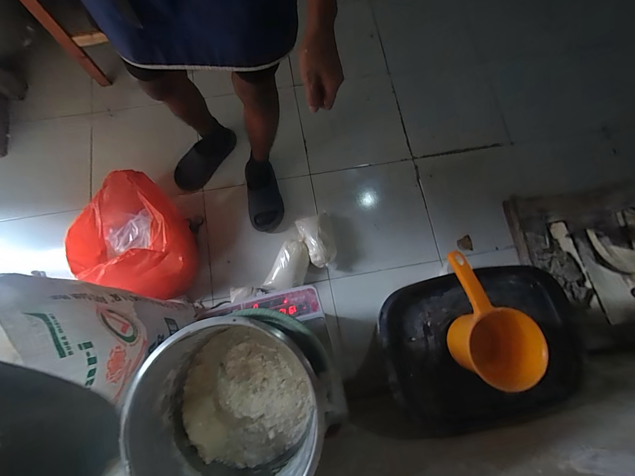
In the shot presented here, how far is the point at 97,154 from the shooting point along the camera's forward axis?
1.167m

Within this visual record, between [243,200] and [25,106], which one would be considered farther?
[25,106]

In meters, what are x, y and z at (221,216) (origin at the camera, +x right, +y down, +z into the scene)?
(-0.346, -0.076, 1.093)

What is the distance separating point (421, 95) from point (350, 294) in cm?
143.8

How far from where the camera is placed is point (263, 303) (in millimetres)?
783

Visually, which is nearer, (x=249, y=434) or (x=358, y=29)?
(x=249, y=434)

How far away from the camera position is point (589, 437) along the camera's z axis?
52.3cm

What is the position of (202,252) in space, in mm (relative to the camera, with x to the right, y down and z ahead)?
(-391, 51, 1040)

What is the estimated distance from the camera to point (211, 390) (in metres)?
0.557

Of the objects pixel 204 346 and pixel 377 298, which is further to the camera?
pixel 377 298

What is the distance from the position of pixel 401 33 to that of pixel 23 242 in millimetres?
2184

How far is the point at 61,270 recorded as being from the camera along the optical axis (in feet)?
4.066

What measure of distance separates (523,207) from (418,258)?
1.284 ft

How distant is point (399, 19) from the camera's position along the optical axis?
1841 mm

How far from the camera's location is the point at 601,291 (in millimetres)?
932

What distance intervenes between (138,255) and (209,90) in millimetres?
748

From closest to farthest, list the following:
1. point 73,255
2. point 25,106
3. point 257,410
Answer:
1. point 257,410
2. point 73,255
3. point 25,106

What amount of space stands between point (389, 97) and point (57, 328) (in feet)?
4.103

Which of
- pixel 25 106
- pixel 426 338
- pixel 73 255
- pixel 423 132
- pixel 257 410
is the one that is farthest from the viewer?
pixel 423 132

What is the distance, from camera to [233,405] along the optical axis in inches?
19.98

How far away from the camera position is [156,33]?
0.535 meters

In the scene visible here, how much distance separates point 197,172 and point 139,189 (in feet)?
0.602

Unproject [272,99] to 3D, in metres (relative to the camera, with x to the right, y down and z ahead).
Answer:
(-0.112, -0.340, 0.749)
